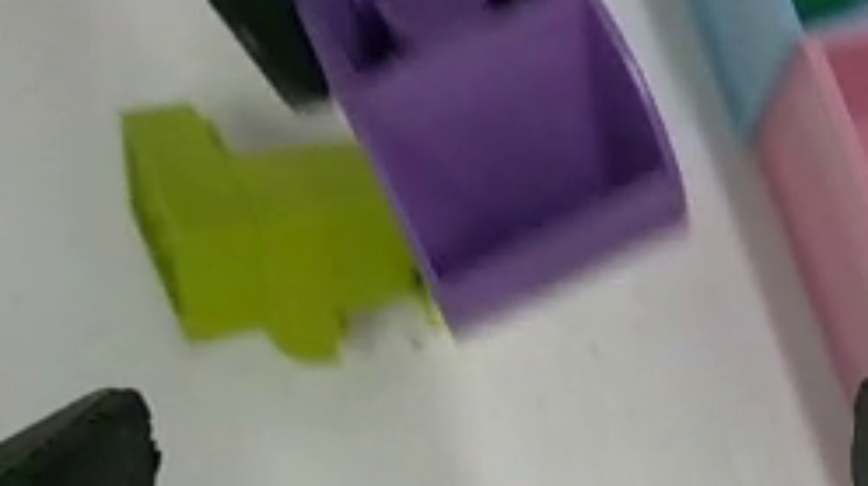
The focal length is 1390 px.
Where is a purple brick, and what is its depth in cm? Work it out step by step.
Pixel: (491, 89)
Edges: (369, 156), (621, 32)
Size in the image = √((621 − 369)² + (156 − 32)²) = 281 px
Physical size ≈ 3.1 cm
Distance = focal length × physical size ÷ size in the image = 1390 × 3.1 ÷ 281 = 15.3 cm
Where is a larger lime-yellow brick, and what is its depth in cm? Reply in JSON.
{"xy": [264, 239], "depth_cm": 32.4}
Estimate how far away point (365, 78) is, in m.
0.155
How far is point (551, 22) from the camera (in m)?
0.157
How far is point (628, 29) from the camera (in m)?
0.400
